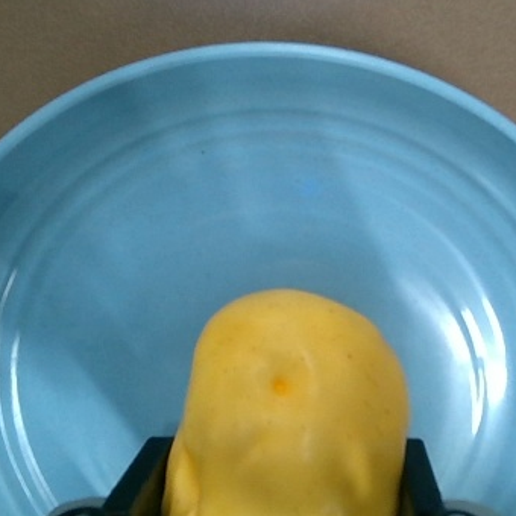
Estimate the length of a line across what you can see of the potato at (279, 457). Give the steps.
Real span: about 5.3 cm
Edge pixels: (173, 444), (401, 474)
Apparent span = sqrt((401 - 173)^2 + (474 - 444)^2) = 230 px
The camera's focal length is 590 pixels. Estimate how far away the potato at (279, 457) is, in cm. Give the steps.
Depth = focal length * real span / apparent span = 590 * 5.3 / 230 = 13.6 cm
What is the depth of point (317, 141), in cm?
15.2
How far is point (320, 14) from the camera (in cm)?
15.4
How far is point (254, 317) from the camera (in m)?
0.14
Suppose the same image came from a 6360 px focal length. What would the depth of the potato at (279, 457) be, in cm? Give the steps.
Depth = focal length * real span / apparent span = 6360 * 5.3 / 230 = 146.6 cm
